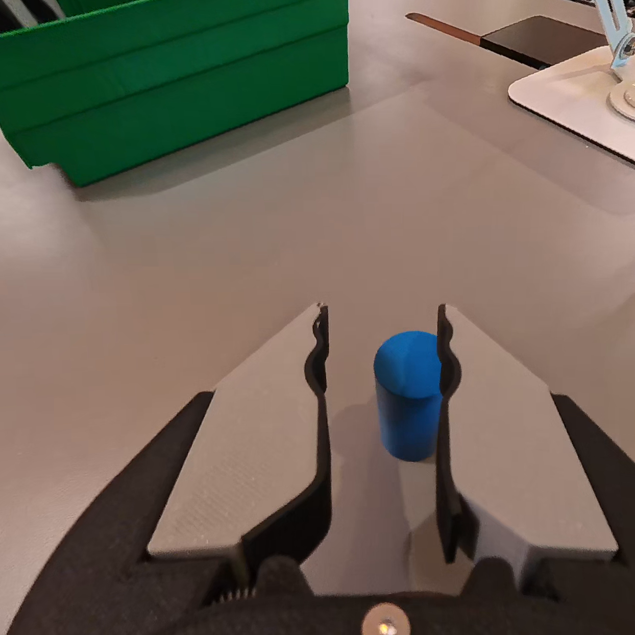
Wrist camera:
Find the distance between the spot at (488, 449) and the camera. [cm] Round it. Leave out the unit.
7
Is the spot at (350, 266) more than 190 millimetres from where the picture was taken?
Yes.
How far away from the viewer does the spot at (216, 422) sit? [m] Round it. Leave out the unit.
0.09
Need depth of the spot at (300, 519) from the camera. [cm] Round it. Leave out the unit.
7
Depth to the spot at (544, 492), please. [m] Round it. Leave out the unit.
0.06
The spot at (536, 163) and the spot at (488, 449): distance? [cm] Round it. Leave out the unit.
31
